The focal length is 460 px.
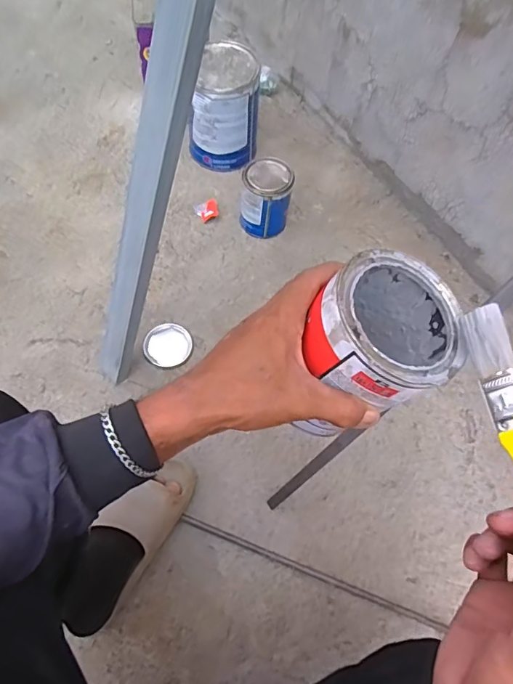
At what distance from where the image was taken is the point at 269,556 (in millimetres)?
741

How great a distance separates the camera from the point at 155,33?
0.439 metres

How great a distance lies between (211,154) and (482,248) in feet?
2.027

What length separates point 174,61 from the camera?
44.0cm

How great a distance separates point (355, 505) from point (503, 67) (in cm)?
74.4

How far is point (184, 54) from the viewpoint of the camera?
0.432 metres

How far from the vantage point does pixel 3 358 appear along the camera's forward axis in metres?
0.849

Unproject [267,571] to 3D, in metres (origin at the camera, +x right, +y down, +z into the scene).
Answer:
(0.017, 0.364, 0.732)

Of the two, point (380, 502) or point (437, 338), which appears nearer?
point (437, 338)

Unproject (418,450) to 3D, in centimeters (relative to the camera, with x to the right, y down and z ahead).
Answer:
(29.1, 19.5, 82.7)

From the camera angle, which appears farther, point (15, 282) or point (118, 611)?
point (15, 282)

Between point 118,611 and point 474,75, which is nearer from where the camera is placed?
point 118,611

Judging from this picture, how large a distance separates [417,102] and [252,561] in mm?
889

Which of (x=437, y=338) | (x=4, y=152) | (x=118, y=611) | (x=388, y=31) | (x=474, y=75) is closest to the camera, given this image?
(x=437, y=338)

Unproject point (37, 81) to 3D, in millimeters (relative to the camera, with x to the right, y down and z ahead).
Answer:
(-533, -634, 1122)

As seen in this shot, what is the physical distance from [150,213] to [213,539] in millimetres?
513

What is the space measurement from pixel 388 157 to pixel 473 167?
0.217m

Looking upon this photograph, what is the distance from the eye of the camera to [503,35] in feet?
2.290

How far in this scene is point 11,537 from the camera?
25.5 cm

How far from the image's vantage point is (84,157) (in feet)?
3.480

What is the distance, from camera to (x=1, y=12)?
1.219 m

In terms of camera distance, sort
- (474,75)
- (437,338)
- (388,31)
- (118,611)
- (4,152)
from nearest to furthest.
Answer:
(437,338) < (118,611) < (474,75) < (388,31) < (4,152)

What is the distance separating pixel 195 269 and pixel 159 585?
0.589m
